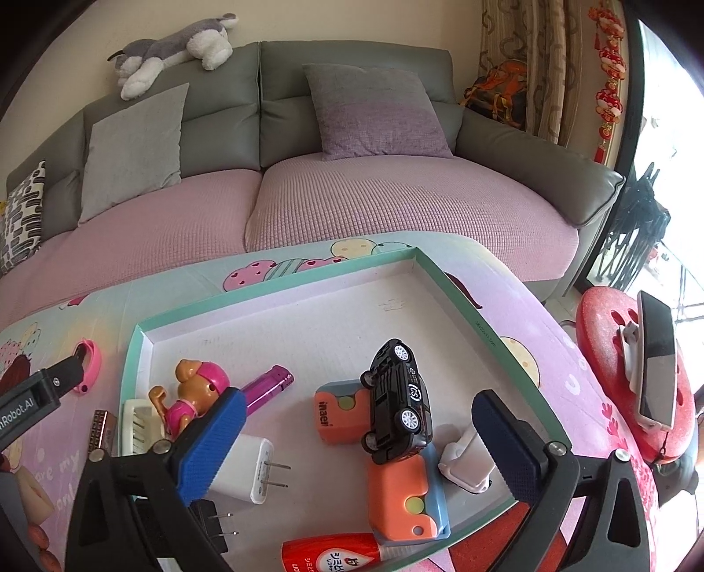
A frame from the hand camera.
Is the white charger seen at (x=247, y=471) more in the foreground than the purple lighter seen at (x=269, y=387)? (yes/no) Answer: yes
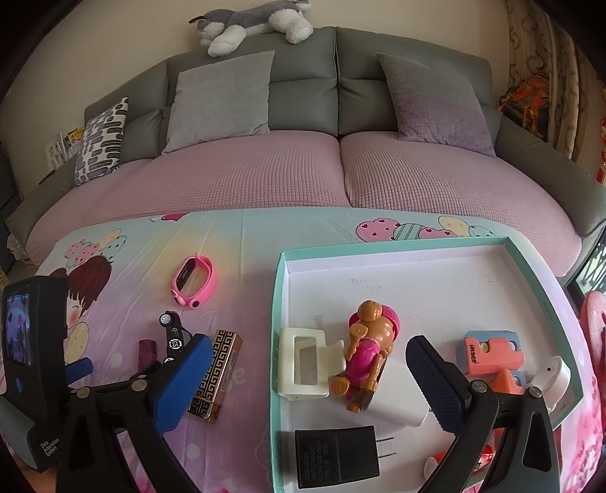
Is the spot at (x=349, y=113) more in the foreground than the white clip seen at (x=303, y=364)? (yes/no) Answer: no
